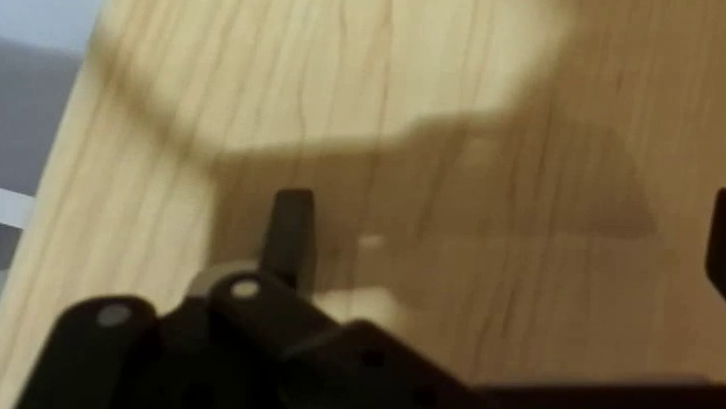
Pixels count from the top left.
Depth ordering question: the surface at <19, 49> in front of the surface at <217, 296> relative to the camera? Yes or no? No.
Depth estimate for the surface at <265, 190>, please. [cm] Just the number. 17.8
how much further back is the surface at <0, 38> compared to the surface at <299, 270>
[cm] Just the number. 49.4
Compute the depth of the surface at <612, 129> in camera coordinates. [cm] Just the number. 18.0
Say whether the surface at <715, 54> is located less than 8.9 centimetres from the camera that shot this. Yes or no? No.
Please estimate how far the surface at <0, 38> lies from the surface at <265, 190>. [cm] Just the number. 54.9
